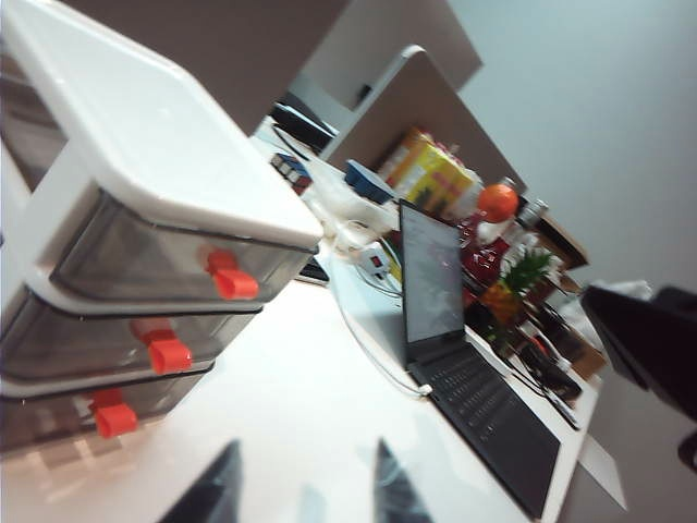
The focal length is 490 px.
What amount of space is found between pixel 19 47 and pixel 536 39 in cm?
213.0

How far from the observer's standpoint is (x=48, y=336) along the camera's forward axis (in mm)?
190

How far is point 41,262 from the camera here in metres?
0.173

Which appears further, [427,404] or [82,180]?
[427,404]

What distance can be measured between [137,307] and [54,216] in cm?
5.1

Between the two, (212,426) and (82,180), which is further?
(212,426)

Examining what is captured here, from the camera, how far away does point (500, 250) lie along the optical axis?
0.947 metres

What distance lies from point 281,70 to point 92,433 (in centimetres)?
61.2

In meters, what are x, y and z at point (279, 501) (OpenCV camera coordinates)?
(-0.050, 0.153, 0.317)

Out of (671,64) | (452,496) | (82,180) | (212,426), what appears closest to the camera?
(82,180)

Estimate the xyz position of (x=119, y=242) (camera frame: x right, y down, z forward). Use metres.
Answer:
(-0.084, -0.007, 0.175)

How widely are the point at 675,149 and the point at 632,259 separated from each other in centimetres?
41.4

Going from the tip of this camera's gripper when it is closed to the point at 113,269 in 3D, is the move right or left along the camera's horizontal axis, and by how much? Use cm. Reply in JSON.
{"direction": "left", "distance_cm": 8.0}

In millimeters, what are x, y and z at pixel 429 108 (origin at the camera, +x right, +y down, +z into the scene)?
(153, -329, 1055)

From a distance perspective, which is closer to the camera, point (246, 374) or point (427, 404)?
point (246, 374)

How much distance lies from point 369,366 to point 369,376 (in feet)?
0.068

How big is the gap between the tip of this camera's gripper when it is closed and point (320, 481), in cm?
29.1

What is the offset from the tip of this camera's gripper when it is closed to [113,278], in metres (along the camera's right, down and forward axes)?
(-0.082, -0.032, 0.090)

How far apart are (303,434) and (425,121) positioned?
0.841 m

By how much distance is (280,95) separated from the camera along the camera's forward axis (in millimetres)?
781

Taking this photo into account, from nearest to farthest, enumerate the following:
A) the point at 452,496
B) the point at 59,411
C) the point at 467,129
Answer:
the point at 59,411, the point at 452,496, the point at 467,129

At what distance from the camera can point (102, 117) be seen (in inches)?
7.40

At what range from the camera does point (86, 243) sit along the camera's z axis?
0.172 metres

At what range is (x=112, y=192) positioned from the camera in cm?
16.4

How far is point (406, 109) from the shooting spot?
1.020 meters

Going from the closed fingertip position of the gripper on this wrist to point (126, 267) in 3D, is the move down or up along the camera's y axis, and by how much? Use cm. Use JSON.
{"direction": "up", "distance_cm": 3.6}

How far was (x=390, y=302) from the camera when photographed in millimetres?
789
